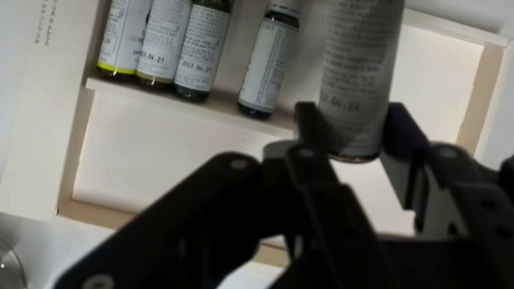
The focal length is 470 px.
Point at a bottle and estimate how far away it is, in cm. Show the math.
Position in the image: (364, 41)
Edges: (325, 35), (397, 47)
Span in pixels = √((397 - 325)² + (47 - 35)²) = 73 px
Real span ≈ 2.5 cm
Distance = focal length × real span / span in pixels = 470 × 2.5 / 73 = 16.1 cm
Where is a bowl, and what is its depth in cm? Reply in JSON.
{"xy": [16, 272], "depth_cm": 30.8}
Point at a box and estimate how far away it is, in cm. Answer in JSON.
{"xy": [156, 153], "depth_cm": 30.5}
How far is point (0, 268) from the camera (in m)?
0.299
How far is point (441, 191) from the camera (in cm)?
11.2
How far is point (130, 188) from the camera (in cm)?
30.7
